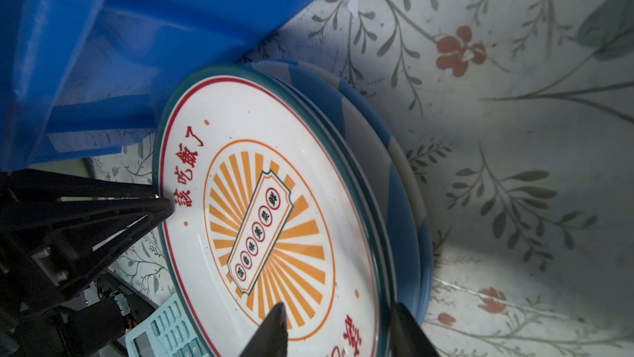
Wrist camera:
the plate at column 268, row 226 along-axis distance ahead of gripper (millimeters) ... 60
L/R offset from the gripper to the plate at column 268, row 226 (millimeters; positive means right) ... -42
